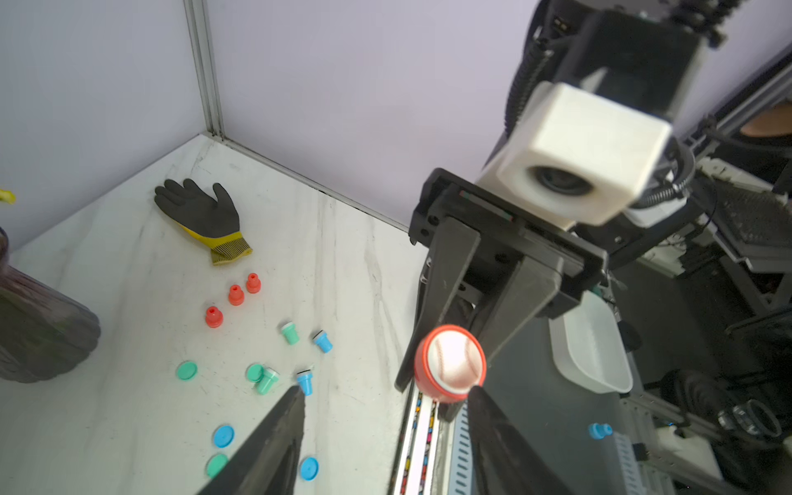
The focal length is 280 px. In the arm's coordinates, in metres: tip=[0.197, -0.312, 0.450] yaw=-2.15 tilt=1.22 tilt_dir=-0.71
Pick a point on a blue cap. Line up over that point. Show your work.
Blue cap: at (309, 468)
Where the gripper would land: (293, 484)
Offset right in the image ~ 0.019 m
Offset up in the image ~ 0.018 m
Image right, in the arm's axes = (cos(yaw), sin(yaw)) = (cos(-2.15), sin(-2.15)) = (-0.547, -0.837)
Image up, in the arm's axes = (-sin(yaw), cos(yaw)) = (0.837, -0.547)
Move = offset right * image right + offset up * image up = 0.019 * (-0.547, -0.837) + 0.018 * (0.837, -0.547) = (0.005, -0.026) m
New position = tip + move = (0.197, -0.312) + (0.005, -0.026) = (0.202, -0.338) m
Distance to move = sqrt(0.005**2 + (-0.026)**2) = 0.026 m
Lined up to begin with (within 0.02 m)? 0.026 >= 0.02, so no
